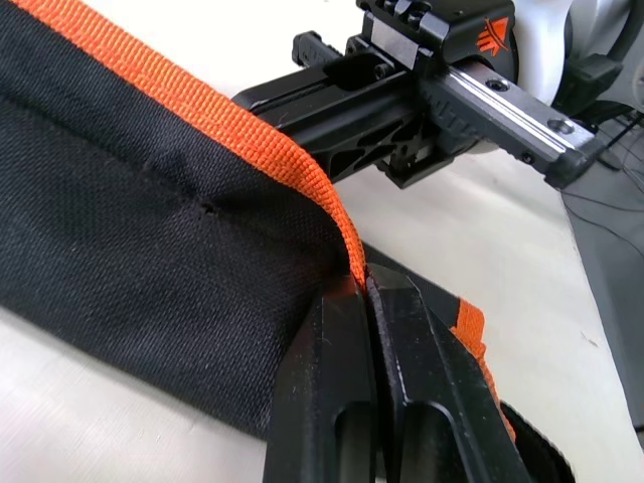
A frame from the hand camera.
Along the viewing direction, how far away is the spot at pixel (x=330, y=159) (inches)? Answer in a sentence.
The spot at pixel (x=330, y=159) lies at roughly 3.9 inches from the camera.

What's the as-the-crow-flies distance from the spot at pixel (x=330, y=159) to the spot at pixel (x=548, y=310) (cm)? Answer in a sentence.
The spot at pixel (x=548, y=310) lies at a distance from the spot at pixel (x=330, y=159) of about 12.1 centimeters.

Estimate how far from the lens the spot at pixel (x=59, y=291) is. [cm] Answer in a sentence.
Seen from the camera, the spot at pixel (x=59, y=291) lies at a depth of 8.0 centimeters.

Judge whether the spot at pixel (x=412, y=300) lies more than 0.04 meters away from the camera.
Yep.

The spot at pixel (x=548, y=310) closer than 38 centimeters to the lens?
Yep.

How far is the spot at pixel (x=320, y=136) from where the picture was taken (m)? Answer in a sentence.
The camera sees the spot at pixel (x=320, y=136) at a depth of 0.096 meters.

